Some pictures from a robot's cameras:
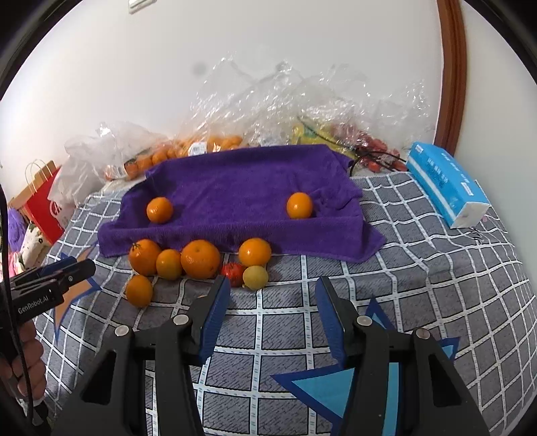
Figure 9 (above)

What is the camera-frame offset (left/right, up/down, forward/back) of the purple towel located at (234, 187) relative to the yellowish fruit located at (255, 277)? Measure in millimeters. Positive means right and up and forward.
(-46, 111, 140)
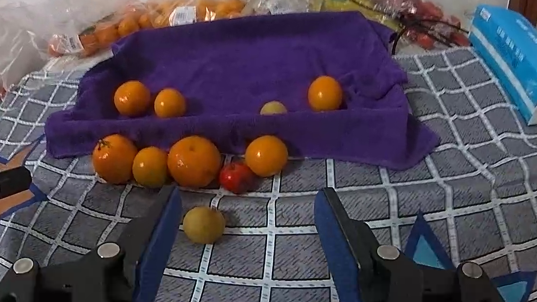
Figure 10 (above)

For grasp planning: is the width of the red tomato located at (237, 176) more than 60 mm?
No.
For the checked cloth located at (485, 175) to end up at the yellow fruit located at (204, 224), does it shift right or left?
left
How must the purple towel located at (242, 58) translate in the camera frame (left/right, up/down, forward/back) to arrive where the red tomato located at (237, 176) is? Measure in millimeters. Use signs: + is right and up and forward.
(-1, -118, -152)
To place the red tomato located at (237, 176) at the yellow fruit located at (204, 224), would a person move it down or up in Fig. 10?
down
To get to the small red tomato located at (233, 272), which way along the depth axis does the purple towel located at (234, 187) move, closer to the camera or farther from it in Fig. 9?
closer
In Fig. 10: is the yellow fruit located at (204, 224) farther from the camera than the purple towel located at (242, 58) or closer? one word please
closer
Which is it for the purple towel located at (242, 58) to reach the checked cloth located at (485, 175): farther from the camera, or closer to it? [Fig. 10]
closer
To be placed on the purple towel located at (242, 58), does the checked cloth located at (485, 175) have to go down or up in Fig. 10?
up
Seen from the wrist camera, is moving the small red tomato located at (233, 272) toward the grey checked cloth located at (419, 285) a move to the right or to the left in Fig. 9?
right
